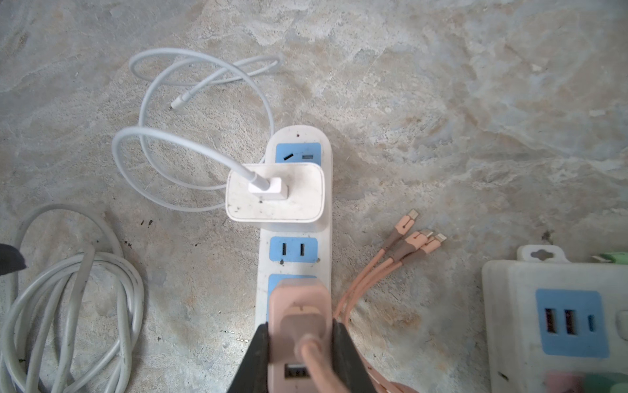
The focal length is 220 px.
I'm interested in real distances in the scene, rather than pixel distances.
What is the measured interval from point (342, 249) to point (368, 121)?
0.11 m

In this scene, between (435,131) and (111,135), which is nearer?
(435,131)

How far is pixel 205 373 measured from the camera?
177mm

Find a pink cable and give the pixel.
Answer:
(418,238)

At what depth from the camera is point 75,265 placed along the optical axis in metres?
0.19

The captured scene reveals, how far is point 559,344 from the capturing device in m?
0.13

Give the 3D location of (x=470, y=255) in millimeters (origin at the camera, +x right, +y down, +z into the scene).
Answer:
(128, 31, 167)

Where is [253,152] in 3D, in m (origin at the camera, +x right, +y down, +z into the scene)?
(-0.045, -0.051, 0.203)

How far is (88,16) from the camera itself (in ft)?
0.83

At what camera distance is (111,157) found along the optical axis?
0.22 m

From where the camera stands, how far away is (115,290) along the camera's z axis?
0.652 ft

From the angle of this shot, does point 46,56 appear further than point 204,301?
Yes

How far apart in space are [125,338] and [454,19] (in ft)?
1.25

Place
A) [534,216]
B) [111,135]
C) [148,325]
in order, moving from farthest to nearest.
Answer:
[111,135] → [148,325] → [534,216]

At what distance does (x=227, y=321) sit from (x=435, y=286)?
167mm

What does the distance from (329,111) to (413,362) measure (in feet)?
0.66

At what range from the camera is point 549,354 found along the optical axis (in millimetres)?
127

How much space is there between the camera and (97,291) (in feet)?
0.66
